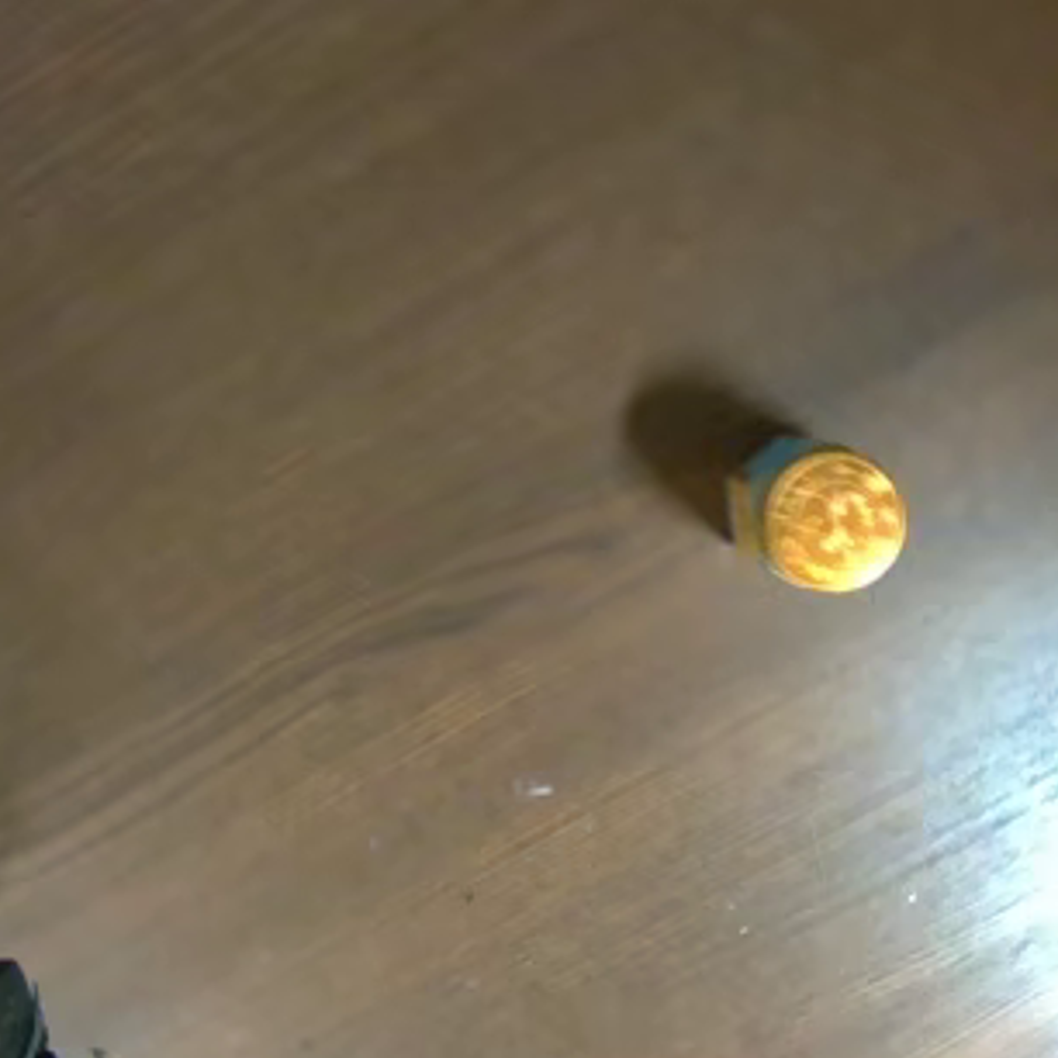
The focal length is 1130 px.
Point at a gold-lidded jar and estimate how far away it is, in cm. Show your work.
Location: (817, 509)
Edge pixels: (817, 440), (817, 589)
Size in pixels = 589 − 440 = 149 px
Actual size ≈ 4.0 cm
Distance from the camera = focal length × actual size / size in pixels = 1130 × 4.0 / 149 = 30.3 cm
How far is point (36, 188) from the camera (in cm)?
32.4
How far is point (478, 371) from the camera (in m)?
0.342
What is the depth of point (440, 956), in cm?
38.0
